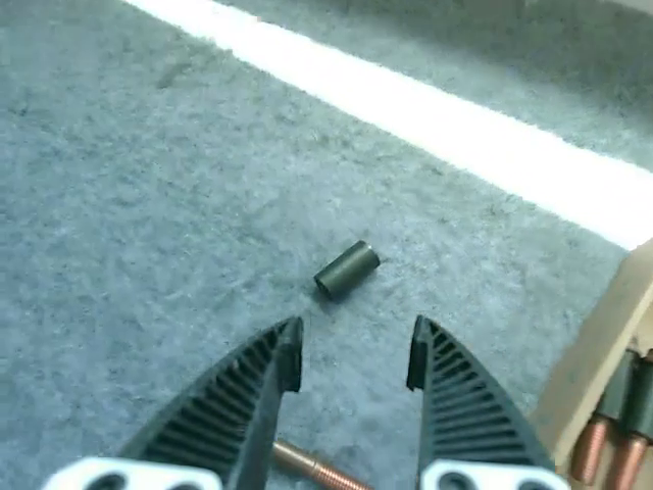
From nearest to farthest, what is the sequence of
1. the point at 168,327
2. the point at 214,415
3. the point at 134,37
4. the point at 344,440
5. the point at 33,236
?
the point at 214,415 < the point at 344,440 < the point at 168,327 < the point at 33,236 < the point at 134,37

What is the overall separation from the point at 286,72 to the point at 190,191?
0.108 meters

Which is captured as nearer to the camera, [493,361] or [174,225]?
[493,361]

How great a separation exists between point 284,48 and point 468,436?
0.994 feet

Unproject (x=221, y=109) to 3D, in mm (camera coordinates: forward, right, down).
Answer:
(304, -77, -89)

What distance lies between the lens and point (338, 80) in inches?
12.39

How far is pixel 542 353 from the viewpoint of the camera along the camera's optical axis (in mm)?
238

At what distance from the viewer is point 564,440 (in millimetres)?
175

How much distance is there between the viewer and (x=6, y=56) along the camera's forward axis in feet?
1.066

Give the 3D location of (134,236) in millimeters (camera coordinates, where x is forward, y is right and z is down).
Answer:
(267, -118, -5)

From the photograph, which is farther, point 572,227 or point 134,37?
point 134,37

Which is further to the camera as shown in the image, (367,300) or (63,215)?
(63,215)

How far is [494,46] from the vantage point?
0.327m

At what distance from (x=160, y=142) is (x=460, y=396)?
0.258 metres

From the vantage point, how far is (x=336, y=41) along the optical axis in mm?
330

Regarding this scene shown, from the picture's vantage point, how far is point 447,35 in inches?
13.07

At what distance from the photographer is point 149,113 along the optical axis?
0.993 ft

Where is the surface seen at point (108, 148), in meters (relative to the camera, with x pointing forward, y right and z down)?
(0.292, -0.145, -0.061)

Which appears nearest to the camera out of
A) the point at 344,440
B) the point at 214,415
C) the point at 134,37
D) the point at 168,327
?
the point at 214,415

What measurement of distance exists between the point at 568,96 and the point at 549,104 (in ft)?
0.052

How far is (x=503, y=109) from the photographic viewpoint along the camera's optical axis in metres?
0.304

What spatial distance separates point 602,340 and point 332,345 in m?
0.126

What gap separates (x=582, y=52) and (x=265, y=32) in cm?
22.4
